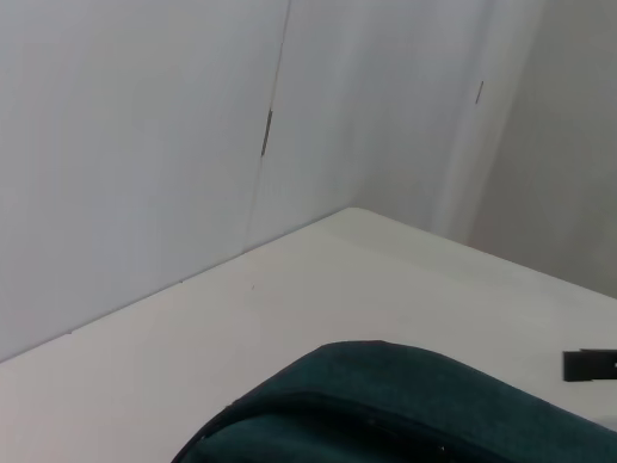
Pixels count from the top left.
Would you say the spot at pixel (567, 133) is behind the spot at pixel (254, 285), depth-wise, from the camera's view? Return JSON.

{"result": true}

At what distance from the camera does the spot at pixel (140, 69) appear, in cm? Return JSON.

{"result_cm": 47.5}

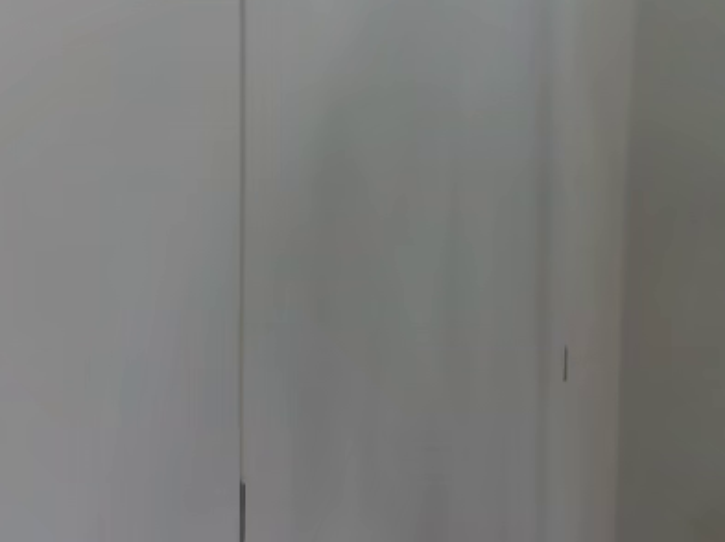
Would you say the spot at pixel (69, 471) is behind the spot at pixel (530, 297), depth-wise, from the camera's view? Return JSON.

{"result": false}

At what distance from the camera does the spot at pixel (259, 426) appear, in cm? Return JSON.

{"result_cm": 62.8}

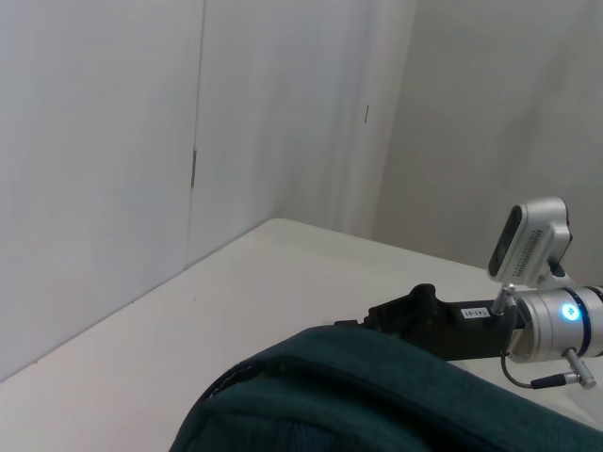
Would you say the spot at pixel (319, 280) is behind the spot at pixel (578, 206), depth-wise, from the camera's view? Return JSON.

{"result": false}

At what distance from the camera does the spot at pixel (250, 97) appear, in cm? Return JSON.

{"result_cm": 68.8}

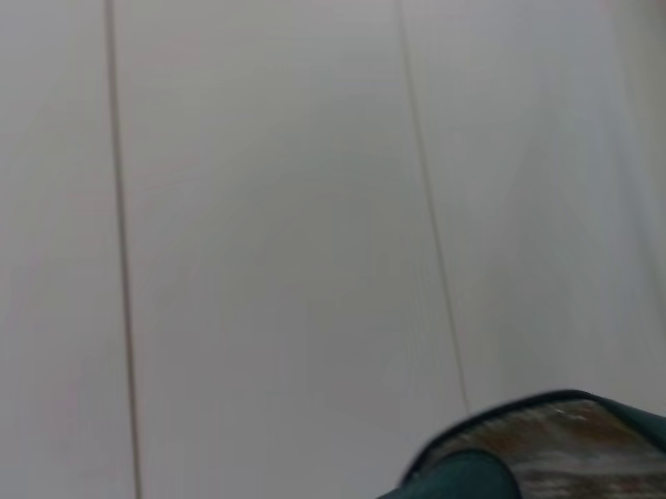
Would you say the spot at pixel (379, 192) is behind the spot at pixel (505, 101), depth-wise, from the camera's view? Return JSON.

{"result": false}

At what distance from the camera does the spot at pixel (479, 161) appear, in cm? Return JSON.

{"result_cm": 77.5}

